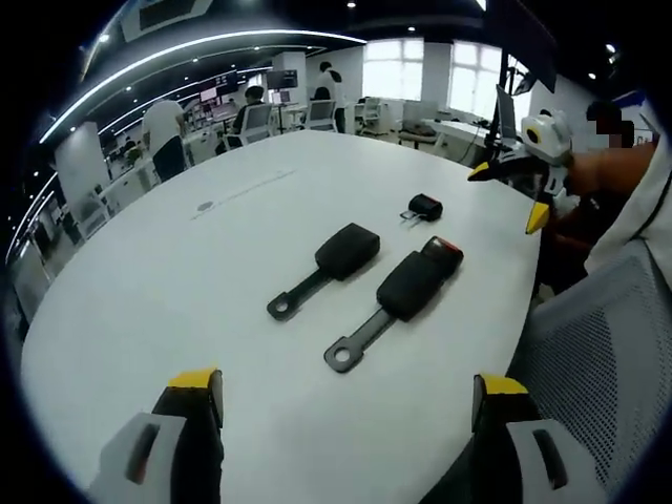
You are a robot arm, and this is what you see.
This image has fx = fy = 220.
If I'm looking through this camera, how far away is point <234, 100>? Depth: 279 cm.
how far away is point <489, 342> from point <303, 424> The distance is about 20 cm.
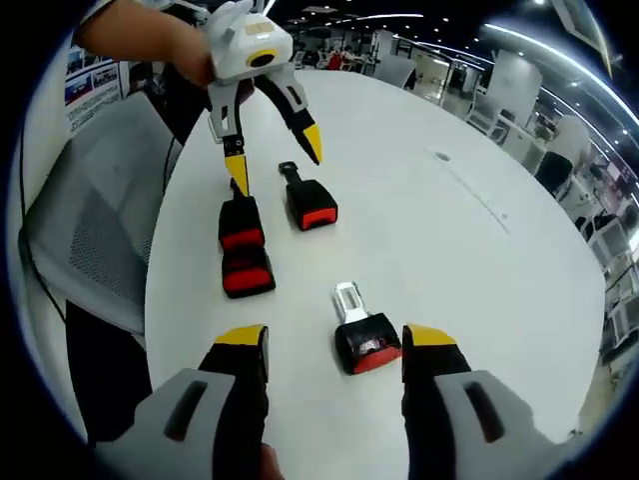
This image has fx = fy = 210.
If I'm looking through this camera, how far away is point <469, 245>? Depth: 28 cm.
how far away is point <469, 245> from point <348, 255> The distance is about 20 cm.
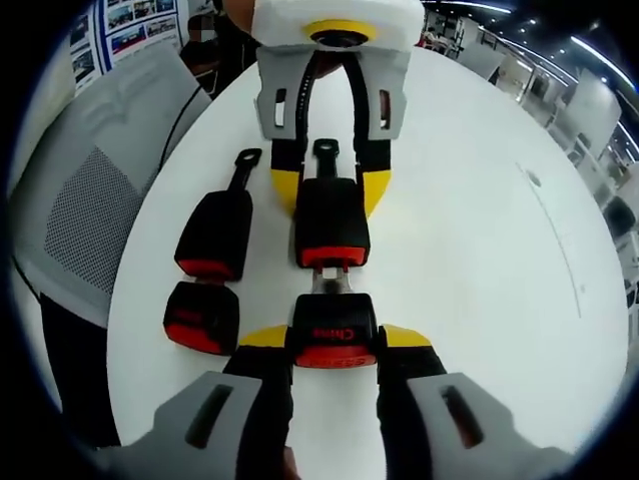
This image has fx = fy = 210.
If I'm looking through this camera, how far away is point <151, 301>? Depth: 14 cm.
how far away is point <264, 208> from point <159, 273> The distance is about 12 cm.
